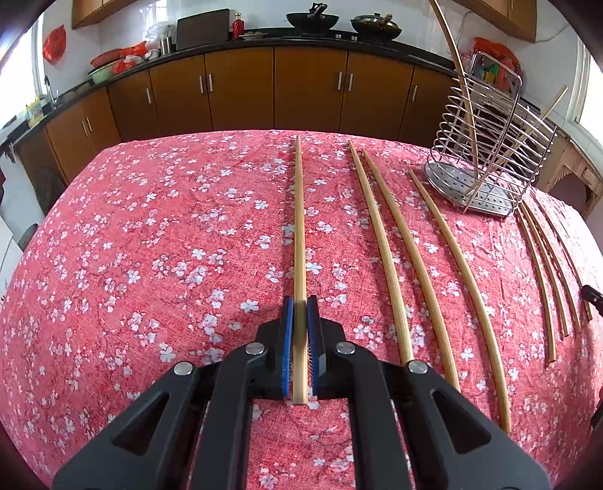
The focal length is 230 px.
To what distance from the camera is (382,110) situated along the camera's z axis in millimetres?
1111

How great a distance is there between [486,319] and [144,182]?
334mm

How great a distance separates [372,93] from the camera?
103.5 cm

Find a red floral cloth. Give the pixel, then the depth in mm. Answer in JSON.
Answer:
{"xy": [150, 245], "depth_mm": 152}

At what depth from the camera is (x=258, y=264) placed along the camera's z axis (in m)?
0.15

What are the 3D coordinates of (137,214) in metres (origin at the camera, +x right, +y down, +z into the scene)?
(-0.150, -0.028, 0.174)

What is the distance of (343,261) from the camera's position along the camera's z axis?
0.15 meters

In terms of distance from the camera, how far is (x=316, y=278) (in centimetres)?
14.4

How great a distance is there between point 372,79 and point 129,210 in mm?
1285

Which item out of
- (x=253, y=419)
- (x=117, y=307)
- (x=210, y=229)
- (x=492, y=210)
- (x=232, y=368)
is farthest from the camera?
(x=492, y=210)

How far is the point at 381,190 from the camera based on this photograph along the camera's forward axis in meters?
0.20

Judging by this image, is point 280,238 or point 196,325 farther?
point 280,238

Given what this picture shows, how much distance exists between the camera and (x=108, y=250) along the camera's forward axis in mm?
145

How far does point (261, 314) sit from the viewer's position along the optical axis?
4.96 inches

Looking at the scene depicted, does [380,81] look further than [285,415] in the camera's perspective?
Yes

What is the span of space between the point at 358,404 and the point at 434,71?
1.48 metres

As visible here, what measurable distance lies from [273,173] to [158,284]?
0.14 metres

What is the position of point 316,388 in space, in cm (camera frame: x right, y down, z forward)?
(0.5, 4.7, 6.5)

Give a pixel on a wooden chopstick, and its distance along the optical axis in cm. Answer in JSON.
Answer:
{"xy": [299, 225], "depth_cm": 16.5}

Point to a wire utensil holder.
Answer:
(486, 150)
